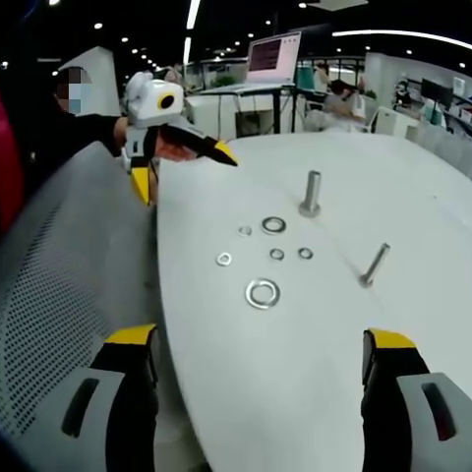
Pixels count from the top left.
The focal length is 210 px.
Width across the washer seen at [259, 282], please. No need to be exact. 4 cm
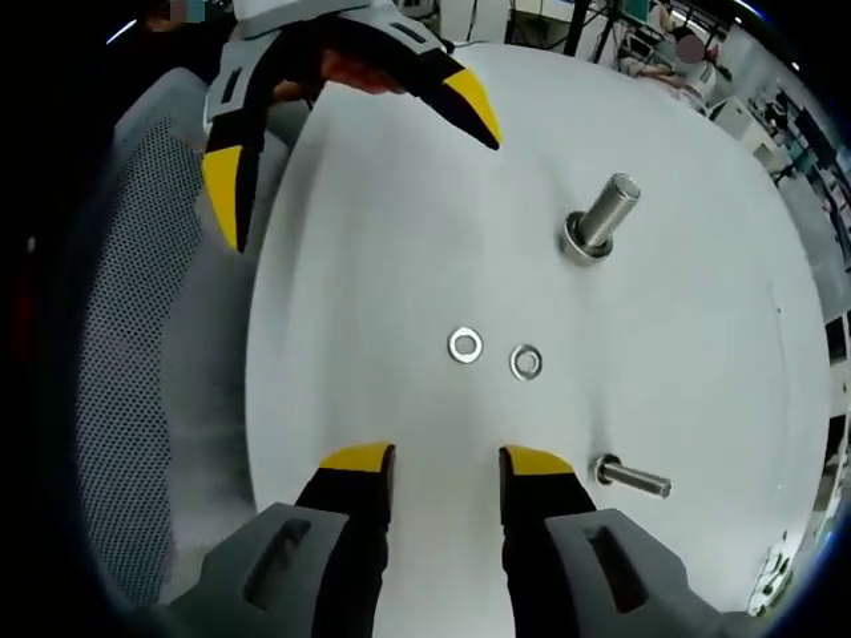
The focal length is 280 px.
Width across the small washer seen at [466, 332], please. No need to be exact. 2 cm
